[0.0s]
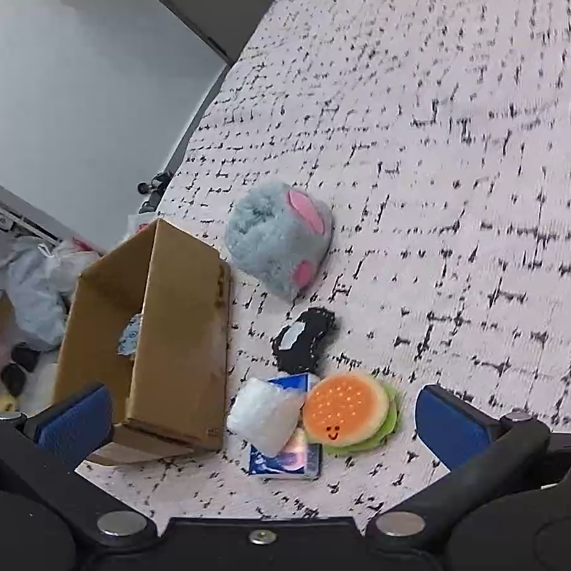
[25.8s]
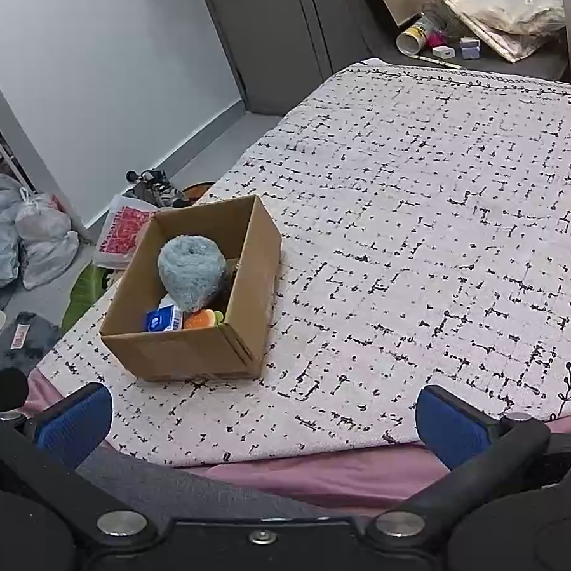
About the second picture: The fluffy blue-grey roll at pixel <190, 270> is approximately 8 cm in width.
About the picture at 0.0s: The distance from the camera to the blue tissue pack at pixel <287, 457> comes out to 29 cm.
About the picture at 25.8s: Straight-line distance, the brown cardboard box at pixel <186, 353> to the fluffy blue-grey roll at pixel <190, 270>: 10 cm.
